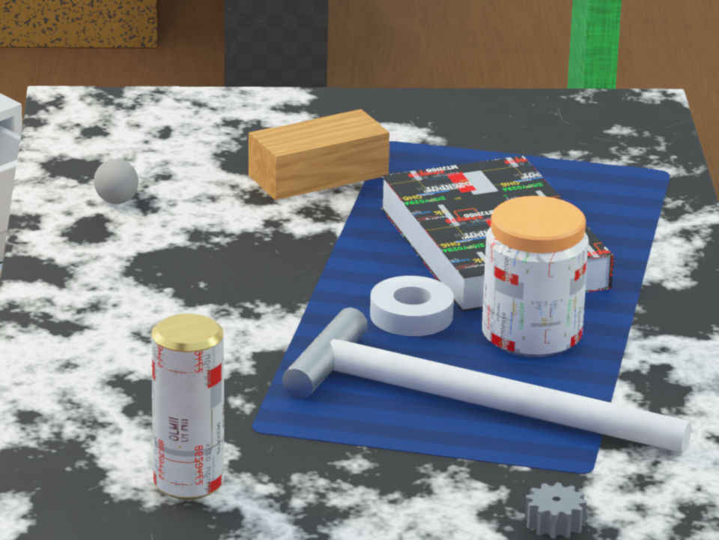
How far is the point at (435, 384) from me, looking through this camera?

~2.38 meters.

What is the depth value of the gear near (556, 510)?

~2.21 meters.

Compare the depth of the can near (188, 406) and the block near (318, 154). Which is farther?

The block.

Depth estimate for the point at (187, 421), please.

~2.21 meters.

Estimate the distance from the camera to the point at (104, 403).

~2.37 meters.

